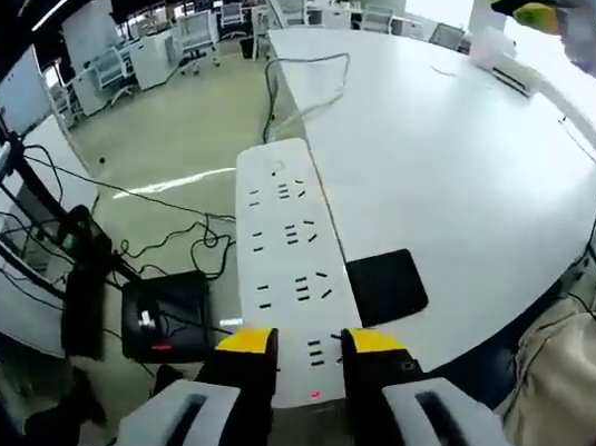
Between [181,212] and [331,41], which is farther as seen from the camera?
[181,212]

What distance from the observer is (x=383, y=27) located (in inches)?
86.19

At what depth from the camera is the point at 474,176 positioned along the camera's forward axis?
0.23 metres

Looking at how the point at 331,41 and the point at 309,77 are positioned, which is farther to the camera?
the point at 331,41

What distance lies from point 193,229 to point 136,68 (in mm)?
2806

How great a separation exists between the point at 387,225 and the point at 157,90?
3328mm

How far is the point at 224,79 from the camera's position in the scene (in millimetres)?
2212

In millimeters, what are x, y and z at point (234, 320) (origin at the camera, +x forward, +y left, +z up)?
(843, 252, -385)

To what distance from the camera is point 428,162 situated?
0.773ft

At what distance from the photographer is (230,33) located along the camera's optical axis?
3671 millimetres

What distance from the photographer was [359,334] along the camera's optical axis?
0.298 ft

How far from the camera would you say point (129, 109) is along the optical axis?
6.744 feet

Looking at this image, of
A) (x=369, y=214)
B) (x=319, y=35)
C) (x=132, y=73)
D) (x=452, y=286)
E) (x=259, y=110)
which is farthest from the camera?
(x=132, y=73)

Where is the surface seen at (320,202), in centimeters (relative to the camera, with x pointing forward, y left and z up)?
(18.3, -1.7, 1.6)

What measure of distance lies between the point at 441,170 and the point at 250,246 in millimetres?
223

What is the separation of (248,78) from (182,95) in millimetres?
764

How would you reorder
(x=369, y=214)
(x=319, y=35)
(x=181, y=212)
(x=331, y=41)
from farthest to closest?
(x=181, y=212) → (x=319, y=35) → (x=331, y=41) → (x=369, y=214)

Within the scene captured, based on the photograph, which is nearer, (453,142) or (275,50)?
(453,142)

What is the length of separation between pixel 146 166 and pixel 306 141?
1594 mm

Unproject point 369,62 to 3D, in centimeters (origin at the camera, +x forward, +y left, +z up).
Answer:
(46.1, -17.3, 39.7)

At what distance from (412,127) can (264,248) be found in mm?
264

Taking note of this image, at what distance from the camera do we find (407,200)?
8.00 inches

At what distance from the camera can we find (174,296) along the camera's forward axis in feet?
2.69
